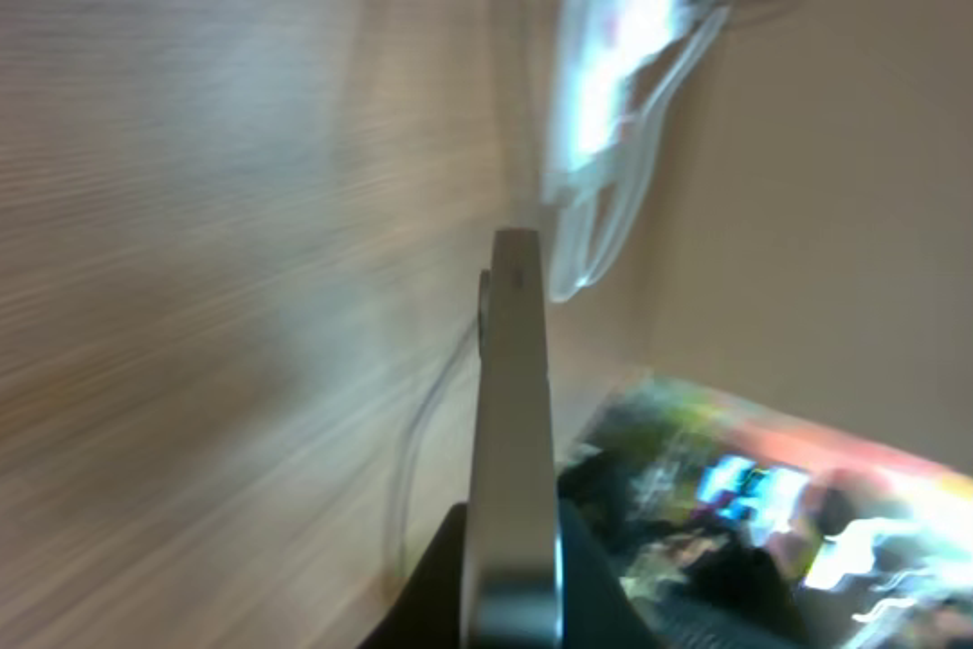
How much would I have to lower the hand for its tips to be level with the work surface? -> The drop is 14.8cm.
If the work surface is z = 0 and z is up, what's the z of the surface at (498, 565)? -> It's 15.9cm up.
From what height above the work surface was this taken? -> It's 17.6cm up.
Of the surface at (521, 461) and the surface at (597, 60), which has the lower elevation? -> It's the surface at (597, 60).
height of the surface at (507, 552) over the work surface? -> Its height is 15.9cm.
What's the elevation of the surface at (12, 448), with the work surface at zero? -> Its height is 0.0cm.
